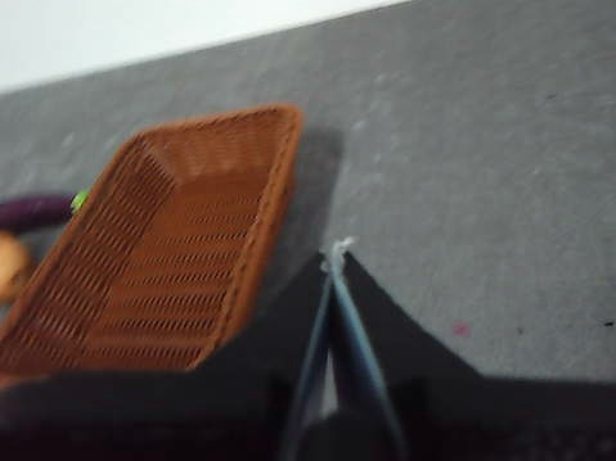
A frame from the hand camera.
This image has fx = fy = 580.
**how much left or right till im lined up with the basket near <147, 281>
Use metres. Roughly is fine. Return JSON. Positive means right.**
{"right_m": -0.16}

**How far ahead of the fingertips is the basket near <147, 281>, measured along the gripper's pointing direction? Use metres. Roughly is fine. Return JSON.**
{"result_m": 0.30}

